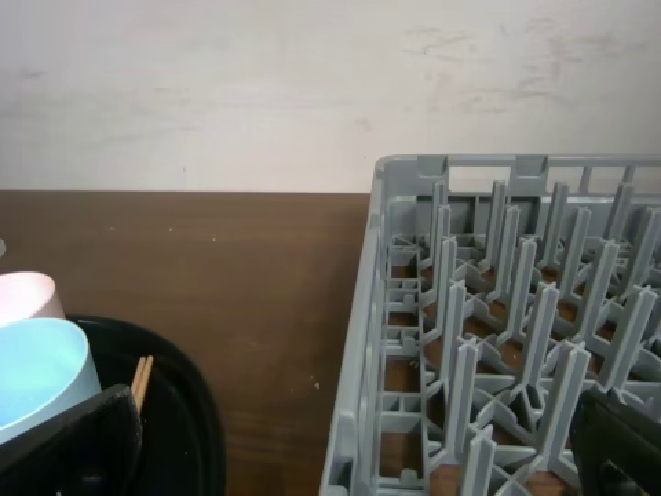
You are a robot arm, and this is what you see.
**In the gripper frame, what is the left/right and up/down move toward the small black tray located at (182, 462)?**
left: 4.0 in, down: 6.3 in

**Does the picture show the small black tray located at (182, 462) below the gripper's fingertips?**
yes

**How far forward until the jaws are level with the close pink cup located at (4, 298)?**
7.4 in

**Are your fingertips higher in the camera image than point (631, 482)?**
yes

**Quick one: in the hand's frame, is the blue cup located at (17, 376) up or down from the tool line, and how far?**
down: 4.0 in

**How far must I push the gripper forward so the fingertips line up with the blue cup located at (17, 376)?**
5.0 in

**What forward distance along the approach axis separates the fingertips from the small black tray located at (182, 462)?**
4.7 in

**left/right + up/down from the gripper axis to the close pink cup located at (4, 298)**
left: 9.3 in, down: 3.4 in

